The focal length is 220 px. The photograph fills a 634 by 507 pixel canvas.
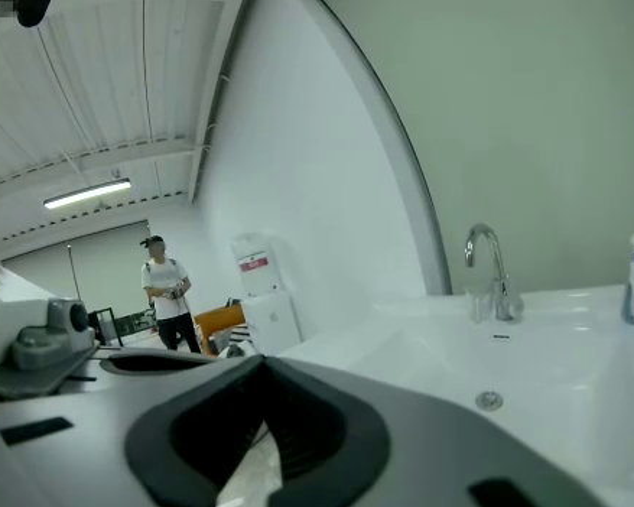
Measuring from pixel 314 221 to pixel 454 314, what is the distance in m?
0.75

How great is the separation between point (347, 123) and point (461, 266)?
0.67m

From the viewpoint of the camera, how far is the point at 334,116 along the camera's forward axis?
32.38 inches

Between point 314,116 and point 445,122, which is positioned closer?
point 445,122

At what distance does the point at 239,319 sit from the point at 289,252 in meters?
1.06

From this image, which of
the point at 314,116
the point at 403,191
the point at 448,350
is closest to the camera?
the point at 448,350

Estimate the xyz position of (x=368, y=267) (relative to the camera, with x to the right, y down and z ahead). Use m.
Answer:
(0.214, 0.059, 0.902)

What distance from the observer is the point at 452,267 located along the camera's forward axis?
0.77m

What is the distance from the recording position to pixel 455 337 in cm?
54.5

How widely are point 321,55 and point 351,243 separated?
82.9 cm

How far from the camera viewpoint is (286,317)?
142.7cm

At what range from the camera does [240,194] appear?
1816 millimetres

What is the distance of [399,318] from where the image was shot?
731mm

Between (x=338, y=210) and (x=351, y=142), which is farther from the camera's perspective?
(x=338, y=210)

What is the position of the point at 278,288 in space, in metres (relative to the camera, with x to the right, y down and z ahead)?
(-0.273, 0.248, 1.514)

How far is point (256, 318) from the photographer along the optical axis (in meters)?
1.33

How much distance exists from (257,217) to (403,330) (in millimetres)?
1321

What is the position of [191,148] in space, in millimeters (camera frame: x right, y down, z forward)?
(-1515, -1344, 2257)

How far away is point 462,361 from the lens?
51.0cm

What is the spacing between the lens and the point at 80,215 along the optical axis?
2.22 m

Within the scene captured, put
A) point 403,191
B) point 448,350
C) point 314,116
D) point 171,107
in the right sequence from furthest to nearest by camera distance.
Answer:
1. point 171,107
2. point 314,116
3. point 403,191
4. point 448,350

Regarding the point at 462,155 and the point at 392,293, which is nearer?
the point at 462,155

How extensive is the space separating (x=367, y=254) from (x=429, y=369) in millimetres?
470
